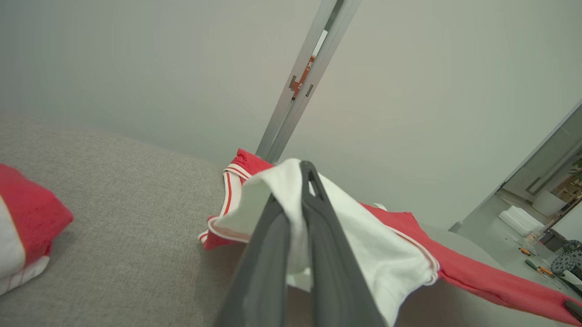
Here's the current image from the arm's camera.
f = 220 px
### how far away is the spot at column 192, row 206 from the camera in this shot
25.1 centimetres

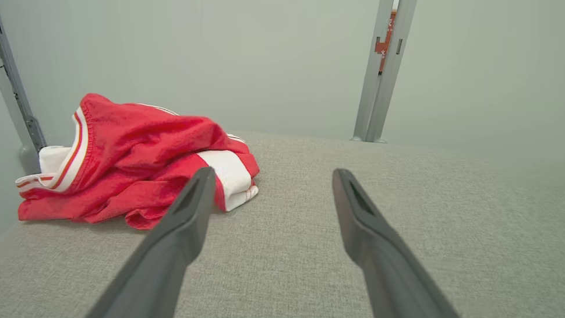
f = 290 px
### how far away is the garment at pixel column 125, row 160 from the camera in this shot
27.1 centimetres

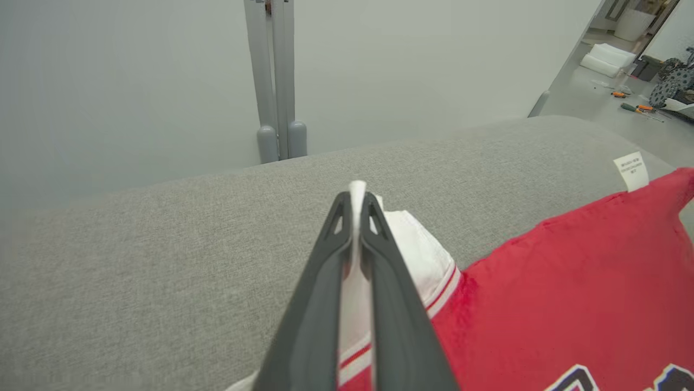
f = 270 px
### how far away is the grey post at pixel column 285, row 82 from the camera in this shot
51.8 centimetres

